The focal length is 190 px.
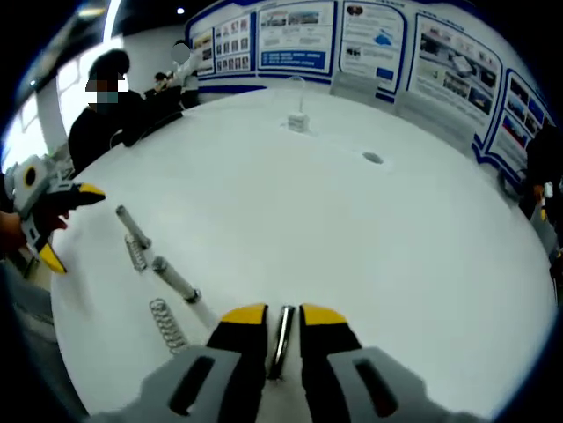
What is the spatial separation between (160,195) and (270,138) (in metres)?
0.224

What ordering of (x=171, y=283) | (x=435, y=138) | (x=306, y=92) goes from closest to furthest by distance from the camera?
(x=171, y=283)
(x=435, y=138)
(x=306, y=92)

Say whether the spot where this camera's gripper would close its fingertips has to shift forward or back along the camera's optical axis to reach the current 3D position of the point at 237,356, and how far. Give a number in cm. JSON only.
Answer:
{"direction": "back", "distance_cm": 7.5}

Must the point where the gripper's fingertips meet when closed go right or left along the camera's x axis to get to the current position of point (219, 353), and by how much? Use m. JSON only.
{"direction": "left", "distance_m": 0.028}

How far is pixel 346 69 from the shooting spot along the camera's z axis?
1460 mm

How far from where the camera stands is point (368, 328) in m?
0.120

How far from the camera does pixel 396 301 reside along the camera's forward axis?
0.440 feet

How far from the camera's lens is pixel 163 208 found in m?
0.203

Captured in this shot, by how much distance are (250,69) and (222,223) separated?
3.074 meters

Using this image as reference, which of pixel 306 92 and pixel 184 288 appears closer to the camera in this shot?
pixel 184 288

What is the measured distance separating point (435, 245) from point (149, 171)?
1.530 ft

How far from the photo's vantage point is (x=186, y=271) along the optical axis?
0.491 ft

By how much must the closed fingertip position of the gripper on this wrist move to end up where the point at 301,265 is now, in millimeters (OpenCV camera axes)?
(10, -18, 35)

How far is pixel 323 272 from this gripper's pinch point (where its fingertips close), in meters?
0.045

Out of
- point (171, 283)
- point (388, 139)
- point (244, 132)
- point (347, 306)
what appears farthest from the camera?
point (388, 139)

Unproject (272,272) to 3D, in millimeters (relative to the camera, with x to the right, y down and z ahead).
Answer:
(-11, 48, 155)

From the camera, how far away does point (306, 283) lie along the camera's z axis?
14.9 cm

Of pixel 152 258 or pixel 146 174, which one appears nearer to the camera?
pixel 152 258

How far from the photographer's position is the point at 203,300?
0.439ft

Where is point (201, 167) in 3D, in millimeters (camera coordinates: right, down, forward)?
(-132, -78, 265)

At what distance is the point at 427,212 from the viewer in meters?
0.214

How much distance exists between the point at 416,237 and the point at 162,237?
29.8cm

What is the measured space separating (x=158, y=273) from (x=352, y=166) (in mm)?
291

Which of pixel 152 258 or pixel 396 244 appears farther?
pixel 396 244

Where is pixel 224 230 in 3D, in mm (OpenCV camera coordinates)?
(-63, 14, 185)

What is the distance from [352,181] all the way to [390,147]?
0.689ft

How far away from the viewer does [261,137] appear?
339 mm
